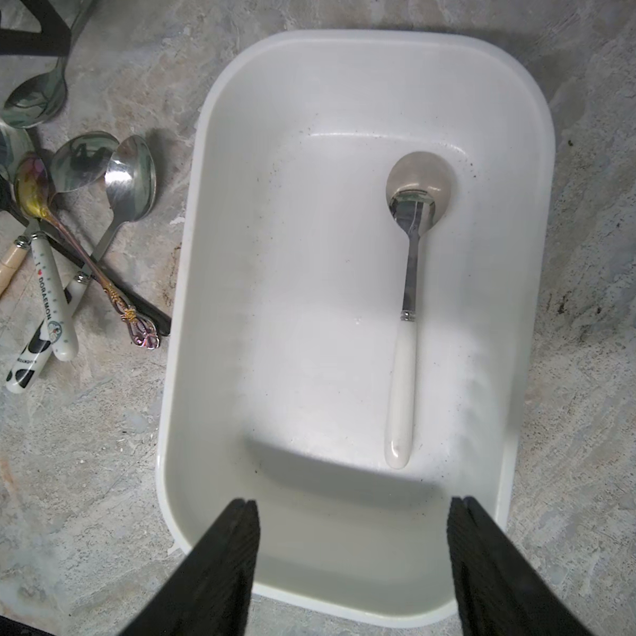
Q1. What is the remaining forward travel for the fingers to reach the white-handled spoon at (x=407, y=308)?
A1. 13.0cm.

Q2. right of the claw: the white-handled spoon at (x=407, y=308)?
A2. Yes.

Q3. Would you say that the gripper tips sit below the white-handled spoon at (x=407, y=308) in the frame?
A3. Yes.

